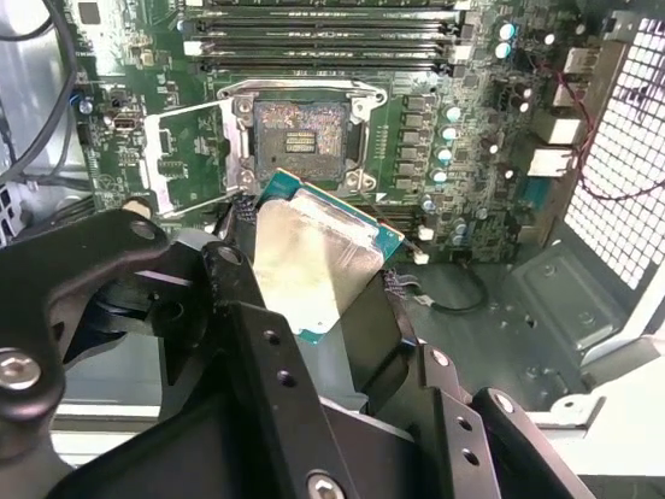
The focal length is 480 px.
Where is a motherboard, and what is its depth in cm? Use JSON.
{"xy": [419, 109], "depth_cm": 28.9}
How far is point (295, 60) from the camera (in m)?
0.28
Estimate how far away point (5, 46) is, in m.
0.29
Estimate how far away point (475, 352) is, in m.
0.28
